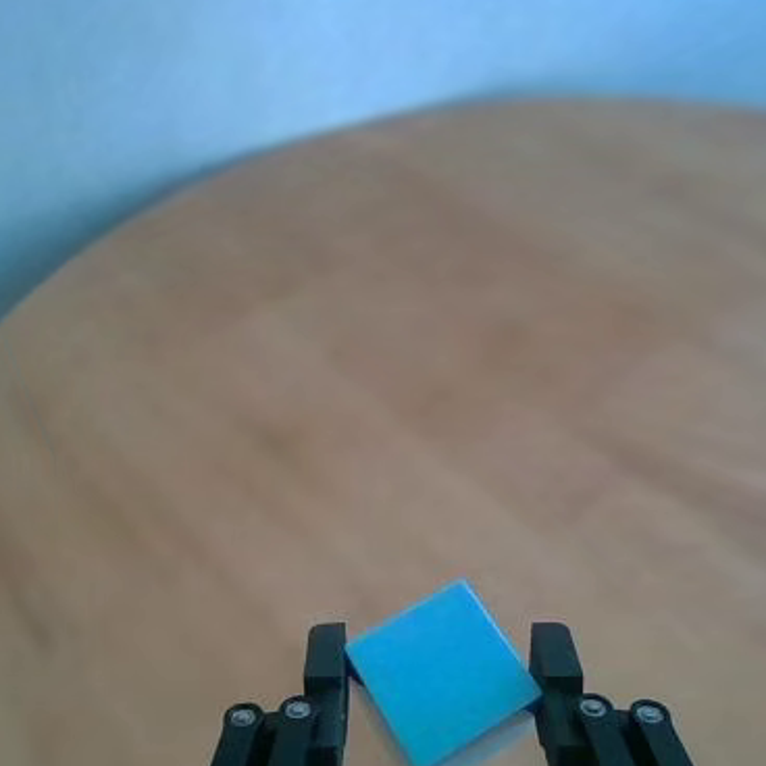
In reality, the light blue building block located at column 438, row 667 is 1 inch wide.
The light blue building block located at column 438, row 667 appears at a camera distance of 7 inches.
